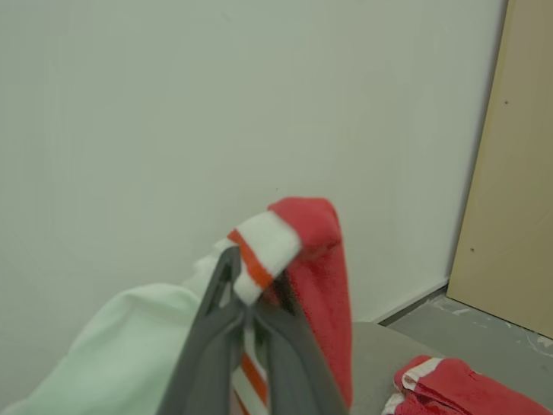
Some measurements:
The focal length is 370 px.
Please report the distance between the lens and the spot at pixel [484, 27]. 46.3 inches
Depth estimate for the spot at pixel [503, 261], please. 51.2 inches
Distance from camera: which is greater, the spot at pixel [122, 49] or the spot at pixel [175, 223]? the spot at pixel [175, 223]
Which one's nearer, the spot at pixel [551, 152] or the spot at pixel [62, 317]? the spot at pixel [62, 317]
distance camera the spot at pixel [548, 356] 44.7 inches
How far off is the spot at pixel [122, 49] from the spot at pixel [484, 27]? 44.1 inches
